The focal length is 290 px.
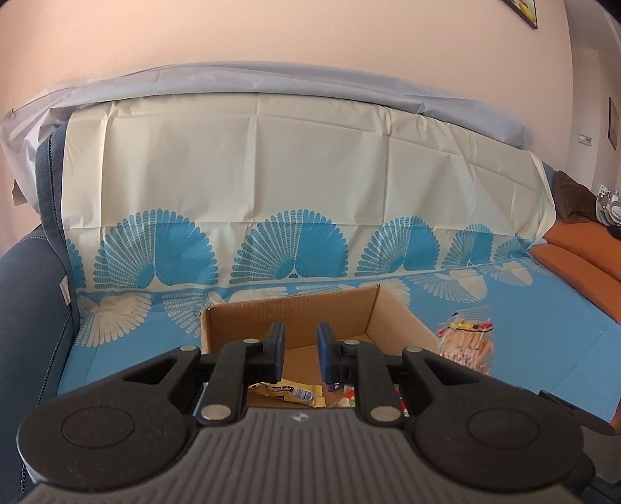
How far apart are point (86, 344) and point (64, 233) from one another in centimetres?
22.6

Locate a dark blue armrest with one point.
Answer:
(27, 310)

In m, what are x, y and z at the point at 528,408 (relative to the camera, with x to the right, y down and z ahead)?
(0.057, 0.038, 0.049)

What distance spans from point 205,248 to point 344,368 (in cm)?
51.1

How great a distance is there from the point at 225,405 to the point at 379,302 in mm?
424

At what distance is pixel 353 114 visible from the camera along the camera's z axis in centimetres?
59.8

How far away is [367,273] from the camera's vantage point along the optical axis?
712mm

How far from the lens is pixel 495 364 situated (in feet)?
1.500

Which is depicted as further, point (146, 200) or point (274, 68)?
point (274, 68)

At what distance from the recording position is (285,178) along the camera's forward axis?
579 mm

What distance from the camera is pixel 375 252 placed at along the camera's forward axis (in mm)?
702

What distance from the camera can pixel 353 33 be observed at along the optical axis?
0.621 m

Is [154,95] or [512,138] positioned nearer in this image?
[154,95]

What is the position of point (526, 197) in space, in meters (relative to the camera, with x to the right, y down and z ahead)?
(0.914, -0.257, 0.897)

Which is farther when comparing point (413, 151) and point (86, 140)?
point (413, 151)

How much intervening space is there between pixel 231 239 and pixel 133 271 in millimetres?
213

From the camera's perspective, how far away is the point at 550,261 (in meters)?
0.852

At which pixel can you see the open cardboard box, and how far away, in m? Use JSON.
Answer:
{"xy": [295, 312], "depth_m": 0.417}

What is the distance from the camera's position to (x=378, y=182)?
0.655 meters
